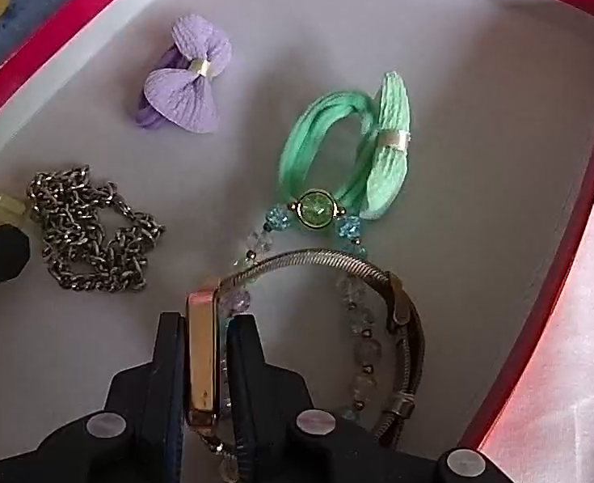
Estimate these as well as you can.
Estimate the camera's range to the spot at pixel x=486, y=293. It's 5.2in away.
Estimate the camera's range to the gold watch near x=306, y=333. It's 5.3in away.
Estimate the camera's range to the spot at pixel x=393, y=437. It's 4.6in away.
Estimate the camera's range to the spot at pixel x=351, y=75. It's 6.9in away.
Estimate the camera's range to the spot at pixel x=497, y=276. It's 5.3in away.
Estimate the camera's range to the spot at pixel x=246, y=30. It's 7.7in away.
